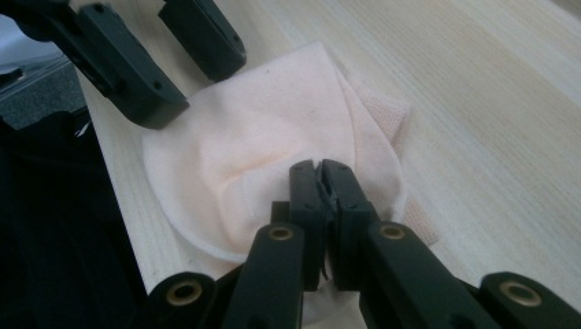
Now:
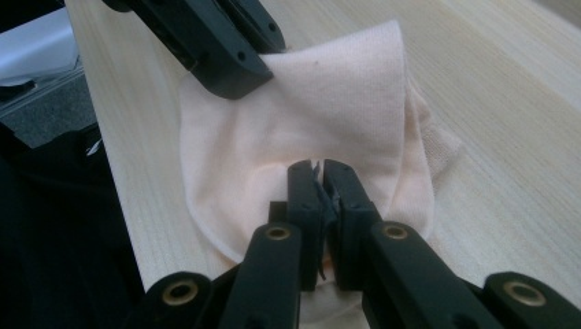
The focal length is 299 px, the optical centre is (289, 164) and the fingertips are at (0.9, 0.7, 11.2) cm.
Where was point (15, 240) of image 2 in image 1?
[9, 215]
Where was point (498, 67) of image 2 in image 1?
[466, 34]
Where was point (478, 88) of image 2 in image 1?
[447, 53]
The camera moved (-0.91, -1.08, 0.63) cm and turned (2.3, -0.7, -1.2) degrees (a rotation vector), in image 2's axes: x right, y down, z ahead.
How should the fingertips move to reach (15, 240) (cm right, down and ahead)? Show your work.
Same point in image 1: (9, 215)
Lens distortion: small
With the camera's turn undone = (9, 215) rotated by (-2.3, 0.7, 1.2) degrees = (13, 221)
Parallax in y = 221 − 240 = -19 px
Pixels from centre = 221 − 164 = 57 px
Depth = (focal length × move down − pixels from centre × move ahead) / parallax = (299 × (-1.08) − 57 × 0.63) / (-19) = (-322.92 − 35.91) / (-19) = -358.83 / (-19) = 18.9 cm
Right of the camera ≈ -17.5 cm
Down from the camera ≈ 4.9 cm
Offset = (right, down, depth) − fingertips = (-17.5, 4.9, 18.9) − (0.9, 0.7, 11.2) = (-18.4, 4.2, 7.7) cm
Would closing now pinch that exact spot? no
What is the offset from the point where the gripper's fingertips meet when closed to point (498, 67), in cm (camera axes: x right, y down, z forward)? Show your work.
Same point in image 1: (466, 34)
Lens distortion: small
With the camera's turn undone = (466, 34) rotated by (-2.3, 0.7, 1.2) degrees = (471, 51)
Parallax in x = 471 − 498 = -27 px
Pixels from centre = 471 − 289 = 182 px
Depth = (focal length × move right − pixels from centre × move ahead) / parallax = (299 × (-0.91) − 182 × 0.63) / (-27) = (-272.09 − 114.66) / (-27) = -386.75 / (-27) = 14.3 cm
Right of the camera = (x − centre x) × depth / focal length = (498 − 289) × 14.3 / 299 = 10.0 cm
Down from the camera = (y − centre y) × depth / focal length = (67 − 164) × 14.3 / 299 = -4.6 cm
Offset = (right, down, depth) − fingertips = (10.0, -4.6, 14.3) − (0.9, 0.7, 11.2) = (9.1, -5.3, 3.1) cm
Would closing now pinch that exact spot? no
